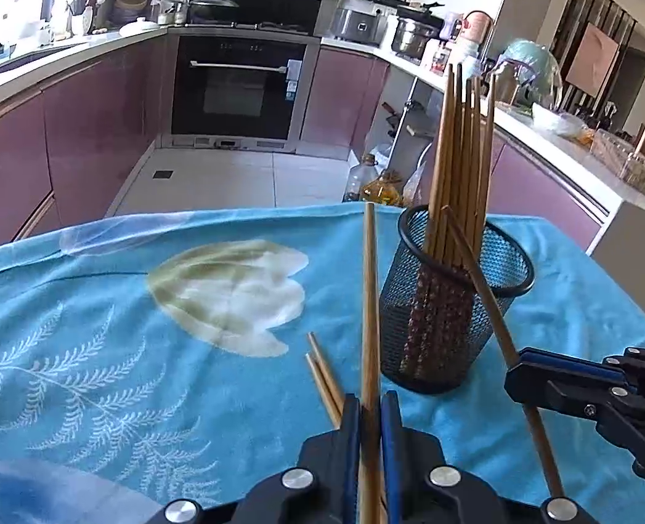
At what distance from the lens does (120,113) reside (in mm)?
1455

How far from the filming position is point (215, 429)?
0.635ft

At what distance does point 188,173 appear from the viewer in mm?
2013

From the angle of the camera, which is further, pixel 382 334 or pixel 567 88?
pixel 567 88

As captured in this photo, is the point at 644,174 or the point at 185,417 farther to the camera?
the point at 644,174

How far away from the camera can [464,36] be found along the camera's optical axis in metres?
1.491

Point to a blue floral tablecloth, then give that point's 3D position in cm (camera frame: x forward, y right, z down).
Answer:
[56,353], at (20.5, -18.2, 5.4)

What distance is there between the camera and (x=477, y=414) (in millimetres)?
228

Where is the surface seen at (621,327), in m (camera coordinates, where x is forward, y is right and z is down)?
(0.344, 0.355, 0.068)

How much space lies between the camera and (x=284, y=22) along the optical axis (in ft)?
7.207

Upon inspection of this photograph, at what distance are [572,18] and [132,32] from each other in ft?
11.411

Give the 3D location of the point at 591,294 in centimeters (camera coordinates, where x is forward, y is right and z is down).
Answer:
(38.4, 33.1, 3.2)

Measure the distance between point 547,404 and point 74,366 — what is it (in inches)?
10.52

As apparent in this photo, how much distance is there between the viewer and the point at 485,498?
63mm

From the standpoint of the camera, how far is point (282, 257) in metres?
0.328

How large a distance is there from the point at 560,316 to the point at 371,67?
2171 mm

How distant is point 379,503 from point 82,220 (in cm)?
141.8

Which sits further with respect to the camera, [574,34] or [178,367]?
[574,34]
